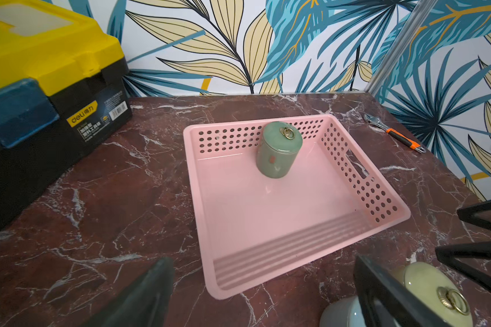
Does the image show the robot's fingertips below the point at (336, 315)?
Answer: no
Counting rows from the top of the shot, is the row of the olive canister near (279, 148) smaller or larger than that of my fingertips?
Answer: smaller
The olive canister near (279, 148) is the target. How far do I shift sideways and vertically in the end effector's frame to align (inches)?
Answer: 1.2 in right, 2.2 in down
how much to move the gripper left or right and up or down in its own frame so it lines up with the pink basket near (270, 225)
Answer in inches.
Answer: 0.5 in right, 6.7 in down
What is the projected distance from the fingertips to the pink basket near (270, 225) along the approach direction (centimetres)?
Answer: 19.1 cm
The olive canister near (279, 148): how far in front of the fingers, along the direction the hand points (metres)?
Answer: 0.252 m
